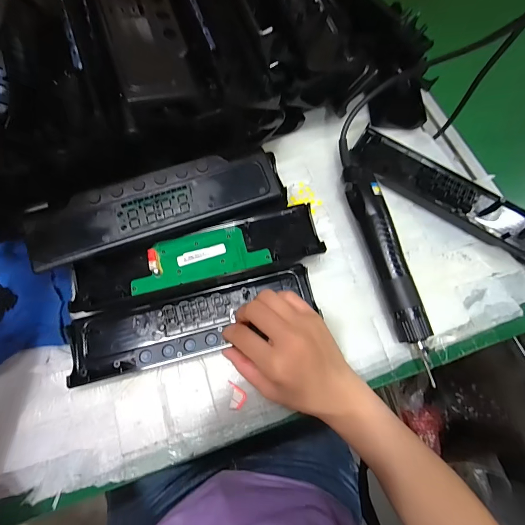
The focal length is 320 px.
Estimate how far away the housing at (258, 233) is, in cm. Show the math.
Opposite edges: (74, 292), (316, 231)
True size across the line of sight ~ 25.8 cm
Size in pixels = sqrt((316 - 74)**2 + (292 - 231)**2) = 250 px
Depth = focal length * true size / size in pixels = 320 * 25.8 / 250 = 33.0 cm
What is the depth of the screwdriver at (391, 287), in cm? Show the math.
Opposite edges: (352, 164), (434, 388)
True size across the line of sight ~ 25.3 cm
Size in pixels = sqrt((434 - 352)**2 + (388 - 164)**2) = 239 px
Depth = focal length * true size / size in pixels = 320 * 25.3 / 239 = 33.9 cm
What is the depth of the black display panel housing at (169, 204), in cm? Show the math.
Opposite edges: (26, 244), (276, 167)
True size across the line of sight ~ 26.5 cm
Size in pixels = sqrt((276 - 26)**2 + (244 - 167)**2) = 262 px
Depth = focal length * true size / size in pixels = 320 * 26.5 / 262 = 32.4 cm
